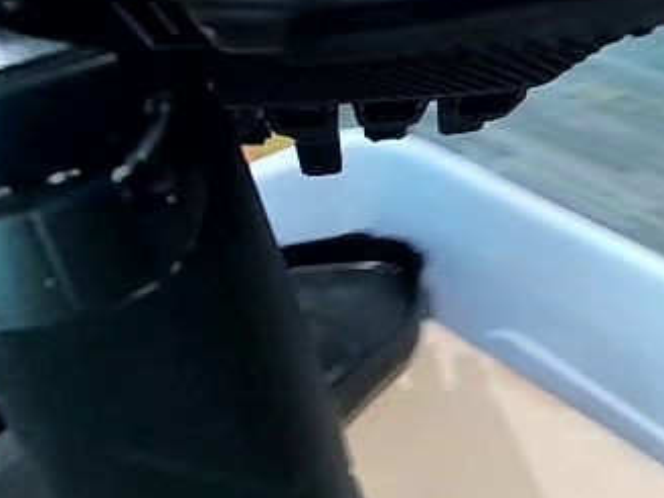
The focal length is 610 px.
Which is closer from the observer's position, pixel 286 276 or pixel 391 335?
pixel 286 276

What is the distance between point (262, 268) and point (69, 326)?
0.075ft

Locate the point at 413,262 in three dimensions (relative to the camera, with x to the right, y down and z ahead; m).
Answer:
(0.050, 0.008, 0.373)

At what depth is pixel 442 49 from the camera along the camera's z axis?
61 millimetres

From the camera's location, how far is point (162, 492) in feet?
0.253

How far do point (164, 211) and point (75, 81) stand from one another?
0.61 inches

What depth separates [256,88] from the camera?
0.225ft

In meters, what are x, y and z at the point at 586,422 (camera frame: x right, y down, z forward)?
(0.124, 0.085, 0.301)

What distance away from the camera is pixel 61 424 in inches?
2.81

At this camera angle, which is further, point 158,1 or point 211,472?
point 211,472

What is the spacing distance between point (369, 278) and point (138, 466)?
28.6cm

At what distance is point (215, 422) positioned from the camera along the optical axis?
75 mm

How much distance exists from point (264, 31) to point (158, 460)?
5.2 cm

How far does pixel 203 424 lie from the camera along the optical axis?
74 mm

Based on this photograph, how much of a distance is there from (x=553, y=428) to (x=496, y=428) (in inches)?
1.08

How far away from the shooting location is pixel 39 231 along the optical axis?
62mm

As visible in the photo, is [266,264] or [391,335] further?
[391,335]

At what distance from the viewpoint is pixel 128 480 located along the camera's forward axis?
0.248 ft

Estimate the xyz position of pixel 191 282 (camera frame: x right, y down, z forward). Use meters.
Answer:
(-0.016, 0.004, 0.068)

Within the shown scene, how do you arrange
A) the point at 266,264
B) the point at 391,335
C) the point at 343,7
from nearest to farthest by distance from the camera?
the point at 343,7 → the point at 266,264 → the point at 391,335

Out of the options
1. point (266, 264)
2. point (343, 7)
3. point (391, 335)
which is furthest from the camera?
point (391, 335)

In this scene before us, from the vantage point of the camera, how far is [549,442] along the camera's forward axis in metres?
0.292

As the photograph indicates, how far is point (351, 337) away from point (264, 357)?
247 millimetres
